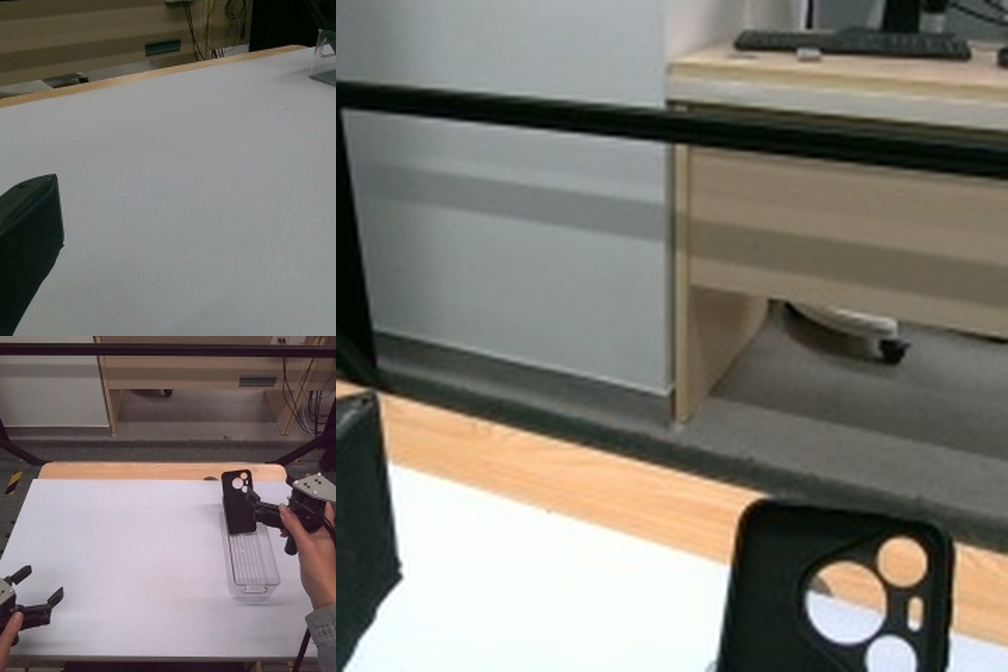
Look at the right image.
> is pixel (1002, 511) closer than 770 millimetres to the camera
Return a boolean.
false
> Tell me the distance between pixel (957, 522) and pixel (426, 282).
124.4 centimetres
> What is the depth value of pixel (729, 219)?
151.8 centimetres
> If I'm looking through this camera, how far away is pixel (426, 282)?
184.4 centimetres
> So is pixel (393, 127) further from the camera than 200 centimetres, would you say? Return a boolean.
false
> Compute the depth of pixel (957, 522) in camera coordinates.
145.4 centimetres
